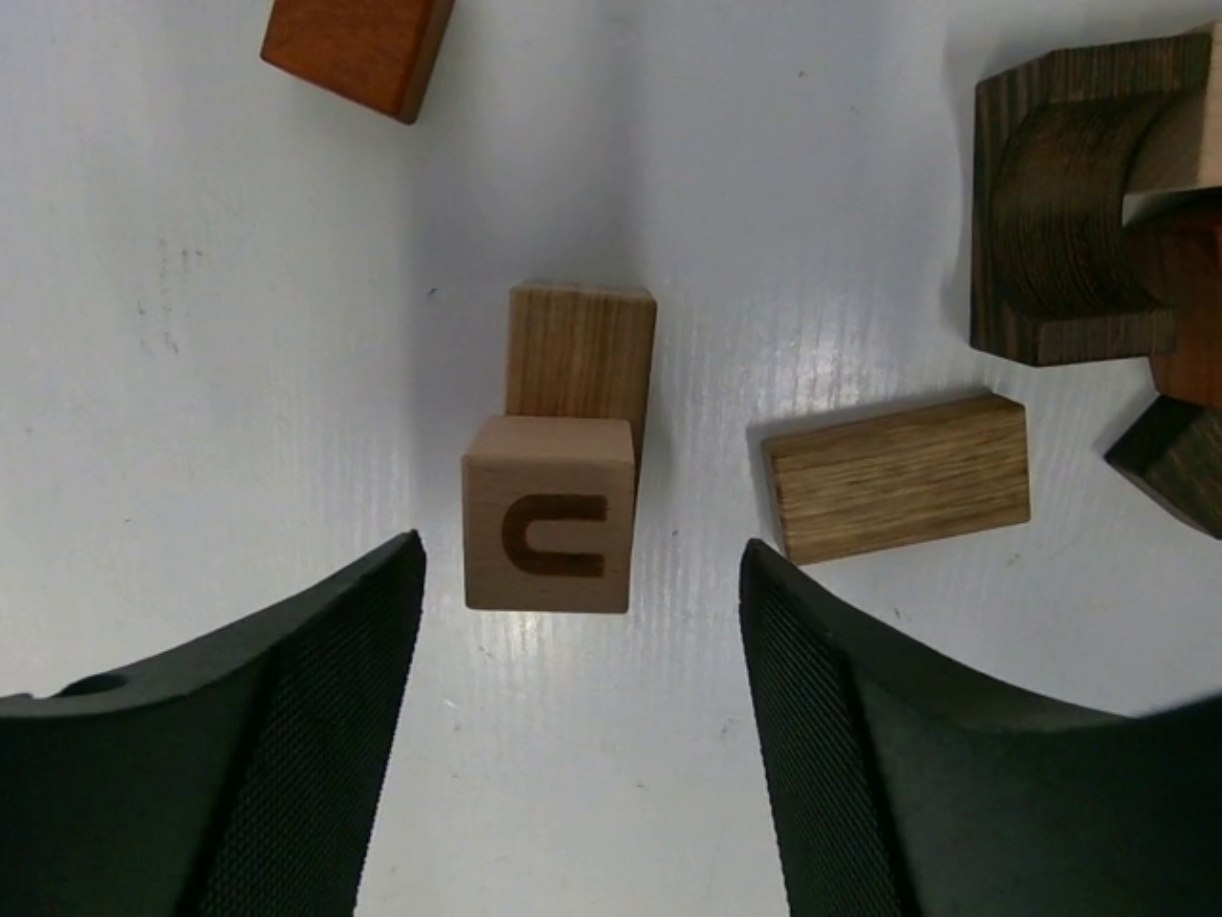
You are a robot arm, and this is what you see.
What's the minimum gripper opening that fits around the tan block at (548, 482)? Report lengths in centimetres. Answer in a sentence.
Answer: The tan block at (548, 482) has a width of 2.9 centimetres.
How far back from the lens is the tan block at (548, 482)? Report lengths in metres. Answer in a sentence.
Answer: The range from the camera to the tan block at (548, 482) is 0.129 metres.
